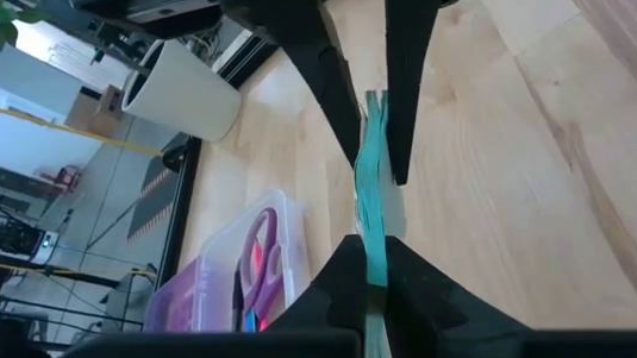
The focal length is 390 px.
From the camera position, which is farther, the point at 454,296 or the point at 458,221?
the point at 458,221

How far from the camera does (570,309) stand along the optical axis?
7.07 inches

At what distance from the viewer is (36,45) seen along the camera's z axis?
448.4 centimetres

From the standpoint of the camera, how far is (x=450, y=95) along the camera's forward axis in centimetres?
30.1

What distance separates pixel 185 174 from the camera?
0.651 metres

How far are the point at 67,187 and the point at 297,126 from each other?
606.5cm

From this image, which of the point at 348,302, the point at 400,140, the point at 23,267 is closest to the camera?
the point at 348,302

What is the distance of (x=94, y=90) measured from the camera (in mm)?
5261

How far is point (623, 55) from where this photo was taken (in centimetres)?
21.2

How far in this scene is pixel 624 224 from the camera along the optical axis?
0.178m

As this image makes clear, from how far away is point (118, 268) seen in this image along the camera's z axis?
382.1 centimetres

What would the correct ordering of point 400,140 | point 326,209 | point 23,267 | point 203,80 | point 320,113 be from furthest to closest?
point 23,267 → point 203,80 → point 320,113 → point 326,209 → point 400,140

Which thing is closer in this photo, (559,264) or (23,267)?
(559,264)

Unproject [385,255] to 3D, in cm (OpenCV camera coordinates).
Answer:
(1.6, 1.8, 9.2)

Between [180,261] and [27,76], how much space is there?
19.453ft

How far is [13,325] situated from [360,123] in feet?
10.126

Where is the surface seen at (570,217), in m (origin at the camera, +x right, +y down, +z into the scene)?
(0.135, 0.020, 0.198)

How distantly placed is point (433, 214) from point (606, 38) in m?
0.150

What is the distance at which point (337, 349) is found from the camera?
35mm

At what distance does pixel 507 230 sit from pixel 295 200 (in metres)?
0.228

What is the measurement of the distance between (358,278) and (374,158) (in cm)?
5.0

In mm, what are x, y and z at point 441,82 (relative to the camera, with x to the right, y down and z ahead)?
(101, -79, 314)

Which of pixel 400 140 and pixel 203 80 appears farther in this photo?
pixel 203 80
